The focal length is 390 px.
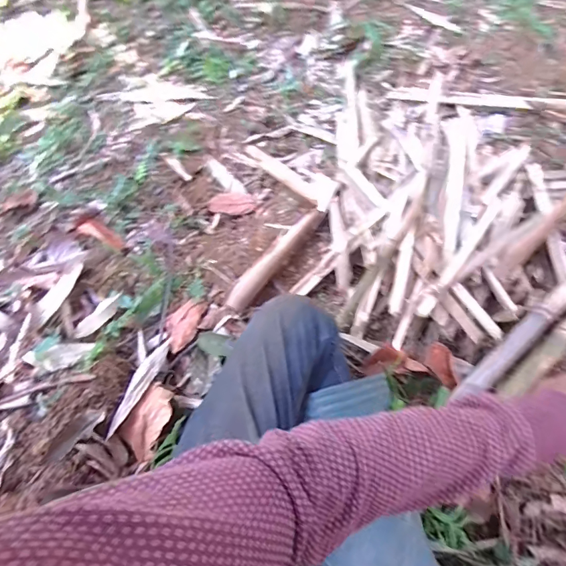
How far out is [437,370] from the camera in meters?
0.560

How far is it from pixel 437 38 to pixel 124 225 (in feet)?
3.091

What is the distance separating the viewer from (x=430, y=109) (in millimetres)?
885

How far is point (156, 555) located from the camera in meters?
0.175

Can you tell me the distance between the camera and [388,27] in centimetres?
107.9

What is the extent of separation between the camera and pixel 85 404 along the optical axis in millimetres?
618

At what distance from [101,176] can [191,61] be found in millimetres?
463

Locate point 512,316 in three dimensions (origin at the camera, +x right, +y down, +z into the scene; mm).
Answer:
(350, 51, 589)

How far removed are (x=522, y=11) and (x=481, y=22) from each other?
0.096 m

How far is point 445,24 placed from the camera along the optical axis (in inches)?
41.55

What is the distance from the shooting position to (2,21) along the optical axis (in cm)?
124.0

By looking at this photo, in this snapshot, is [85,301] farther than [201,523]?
Yes

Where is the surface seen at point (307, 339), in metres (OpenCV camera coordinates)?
(0.029, 0.067, 0.464)

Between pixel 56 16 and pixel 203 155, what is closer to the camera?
pixel 203 155

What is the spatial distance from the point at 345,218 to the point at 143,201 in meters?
0.434

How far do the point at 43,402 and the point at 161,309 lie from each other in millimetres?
227

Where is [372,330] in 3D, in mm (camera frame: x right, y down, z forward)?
(148, 79, 645)

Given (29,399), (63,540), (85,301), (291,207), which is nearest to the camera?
(63,540)

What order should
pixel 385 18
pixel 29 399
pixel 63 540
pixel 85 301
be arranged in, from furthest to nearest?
pixel 385 18, pixel 85 301, pixel 29 399, pixel 63 540

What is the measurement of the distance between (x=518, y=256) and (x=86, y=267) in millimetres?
766

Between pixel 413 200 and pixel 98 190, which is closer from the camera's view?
pixel 413 200

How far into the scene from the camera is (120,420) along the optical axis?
0.609m

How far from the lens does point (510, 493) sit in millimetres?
502
